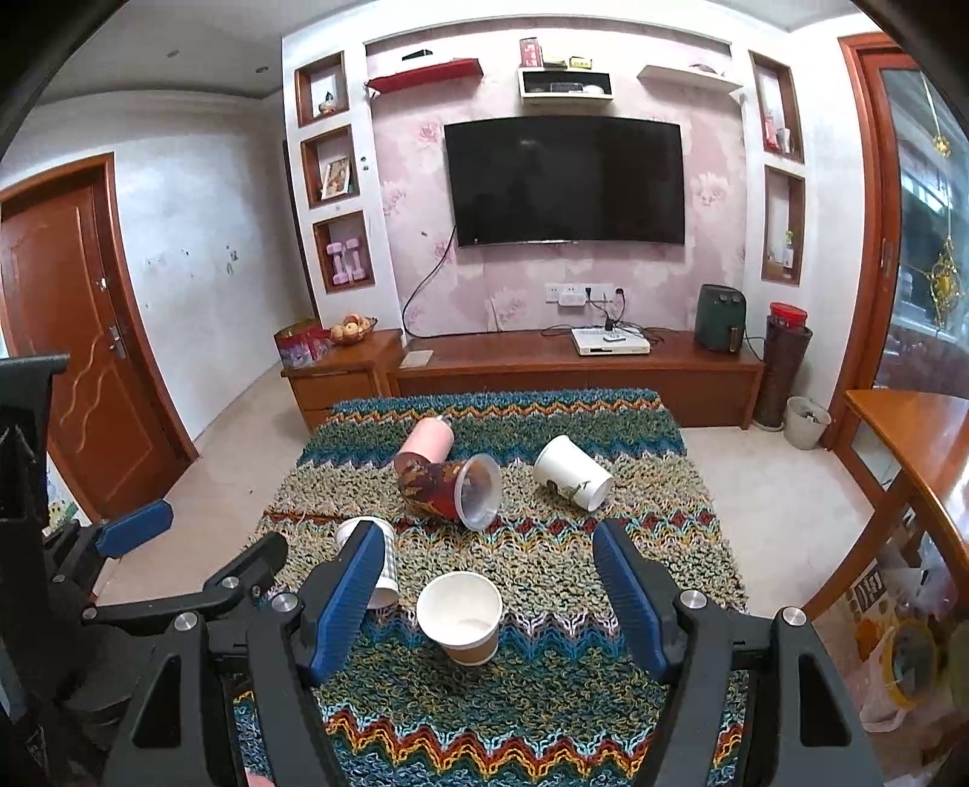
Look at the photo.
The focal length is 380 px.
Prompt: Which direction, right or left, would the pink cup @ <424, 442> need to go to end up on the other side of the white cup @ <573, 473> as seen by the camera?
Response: right

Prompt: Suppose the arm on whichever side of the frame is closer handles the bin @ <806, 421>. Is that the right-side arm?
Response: yes

